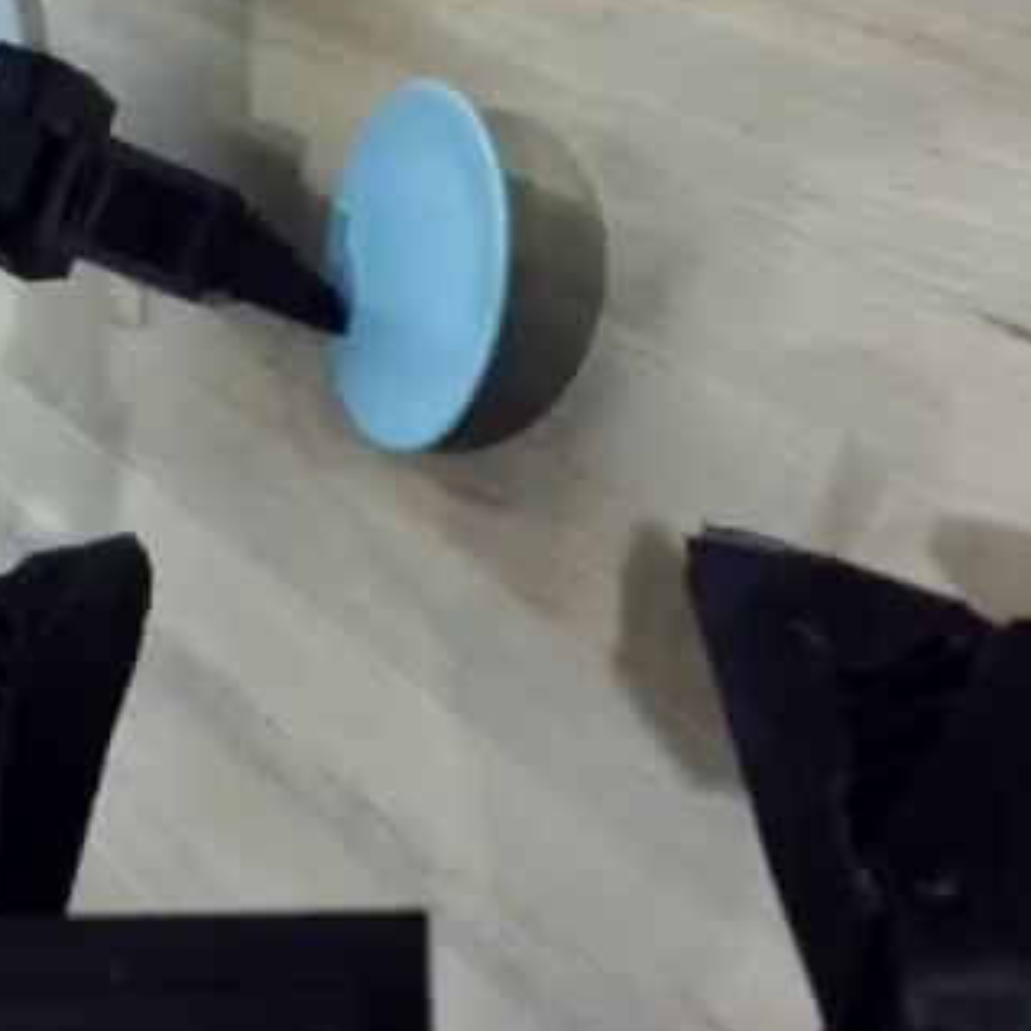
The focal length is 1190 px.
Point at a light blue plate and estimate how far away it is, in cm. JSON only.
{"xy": [419, 205], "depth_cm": 37.6}
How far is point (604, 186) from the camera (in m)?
0.37
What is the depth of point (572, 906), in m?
0.37
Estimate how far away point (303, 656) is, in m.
0.43
